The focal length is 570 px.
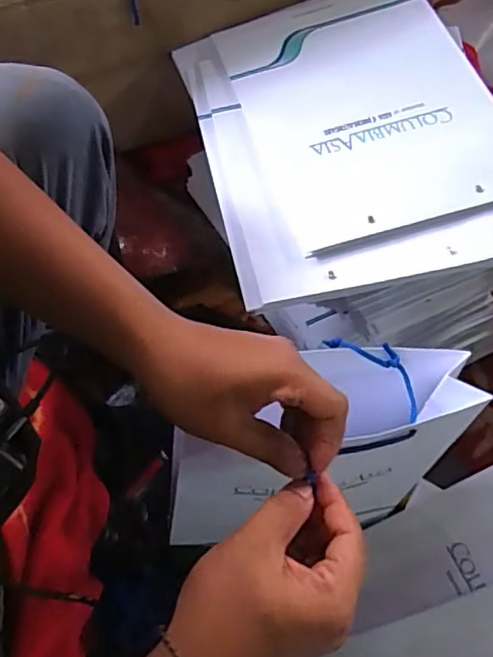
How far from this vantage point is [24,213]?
35.2cm

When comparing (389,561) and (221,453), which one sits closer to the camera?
(221,453)

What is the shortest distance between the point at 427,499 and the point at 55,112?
1.933 ft

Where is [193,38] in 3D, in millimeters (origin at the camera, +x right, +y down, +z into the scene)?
(-67, -366, 685)

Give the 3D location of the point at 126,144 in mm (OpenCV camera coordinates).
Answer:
(-187, -286, 853)

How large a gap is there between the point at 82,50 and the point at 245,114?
0.669 feet

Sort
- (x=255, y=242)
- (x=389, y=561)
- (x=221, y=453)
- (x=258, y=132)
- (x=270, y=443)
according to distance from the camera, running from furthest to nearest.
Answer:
(x=389, y=561), (x=258, y=132), (x=255, y=242), (x=221, y=453), (x=270, y=443)

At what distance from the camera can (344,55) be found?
2.149ft

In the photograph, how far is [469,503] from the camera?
0.69 metres

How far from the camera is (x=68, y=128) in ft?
1.38

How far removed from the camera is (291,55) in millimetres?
659

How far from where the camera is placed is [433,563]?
68.6 centimetres

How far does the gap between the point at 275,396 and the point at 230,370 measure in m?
0.03

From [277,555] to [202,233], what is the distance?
574mm

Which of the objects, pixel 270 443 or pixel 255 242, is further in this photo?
pixel 255 242

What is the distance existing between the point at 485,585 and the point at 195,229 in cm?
56.3

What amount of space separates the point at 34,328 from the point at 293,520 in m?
0.26

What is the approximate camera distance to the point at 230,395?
365 millimetres

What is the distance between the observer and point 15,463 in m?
0.39

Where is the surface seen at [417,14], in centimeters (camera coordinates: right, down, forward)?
(20.7, -37.9, 66.7)

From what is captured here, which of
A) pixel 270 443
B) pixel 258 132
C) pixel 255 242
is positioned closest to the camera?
pixel 270 443

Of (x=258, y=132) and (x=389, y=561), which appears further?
(x=389, y=561)

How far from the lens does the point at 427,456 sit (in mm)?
581
